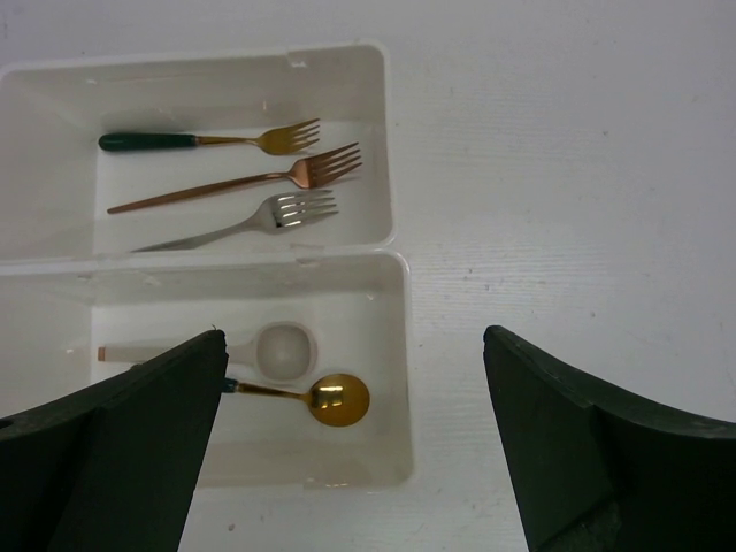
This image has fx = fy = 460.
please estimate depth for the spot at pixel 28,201 31.5 cm
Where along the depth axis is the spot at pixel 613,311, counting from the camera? 35.6 cm
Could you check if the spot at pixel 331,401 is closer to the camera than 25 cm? no
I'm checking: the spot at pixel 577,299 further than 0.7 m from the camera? no
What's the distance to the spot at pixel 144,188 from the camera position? 38.1 cm
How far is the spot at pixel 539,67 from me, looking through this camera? 38.9 cm
